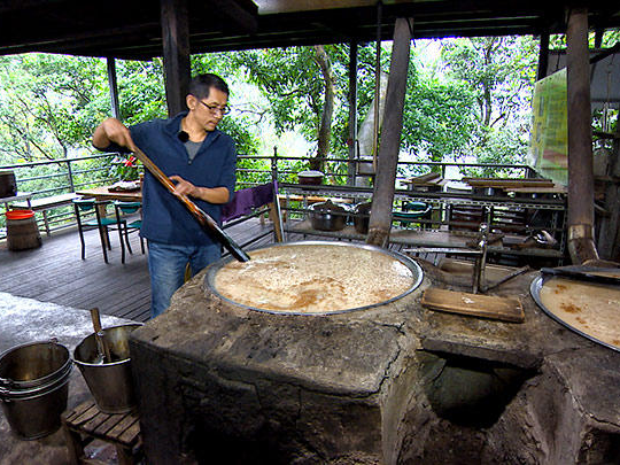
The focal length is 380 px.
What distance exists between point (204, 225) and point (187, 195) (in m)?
0.25

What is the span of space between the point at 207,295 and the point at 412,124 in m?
11.1

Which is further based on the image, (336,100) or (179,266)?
(336,100)

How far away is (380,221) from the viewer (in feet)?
10.5

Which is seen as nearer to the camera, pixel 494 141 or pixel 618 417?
pixel 618 417

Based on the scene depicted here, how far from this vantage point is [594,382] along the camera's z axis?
1.25 meters

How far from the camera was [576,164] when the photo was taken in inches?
114

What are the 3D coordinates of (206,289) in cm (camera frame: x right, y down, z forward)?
(-55, 31, 206)

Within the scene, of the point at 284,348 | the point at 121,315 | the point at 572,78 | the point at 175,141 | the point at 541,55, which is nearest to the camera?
the point at 284,348

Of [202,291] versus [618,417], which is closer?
[618,417]

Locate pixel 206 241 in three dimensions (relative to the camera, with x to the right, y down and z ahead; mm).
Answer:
(-737, 66, 2739)

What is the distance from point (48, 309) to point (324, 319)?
4089 mm

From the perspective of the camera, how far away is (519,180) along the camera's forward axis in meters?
4.69

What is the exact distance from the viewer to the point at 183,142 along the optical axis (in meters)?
2.59

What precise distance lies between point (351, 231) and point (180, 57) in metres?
2.68

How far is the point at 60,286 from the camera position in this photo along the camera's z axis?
5.11 meters

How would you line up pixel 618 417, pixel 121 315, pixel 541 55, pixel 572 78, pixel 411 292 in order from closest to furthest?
pixel 618 417 → pixel 411 292 → pixel 572 78 → pixel 121 315 → pixel 541 55

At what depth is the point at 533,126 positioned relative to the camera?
442 centimetres

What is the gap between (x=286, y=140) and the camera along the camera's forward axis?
18.5m

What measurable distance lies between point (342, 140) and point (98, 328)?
10.5 m

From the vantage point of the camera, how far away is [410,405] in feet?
5.62

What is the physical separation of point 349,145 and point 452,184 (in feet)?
8.00

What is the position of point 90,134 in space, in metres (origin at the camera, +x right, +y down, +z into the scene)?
(-7.56, -3.37, 13.49)
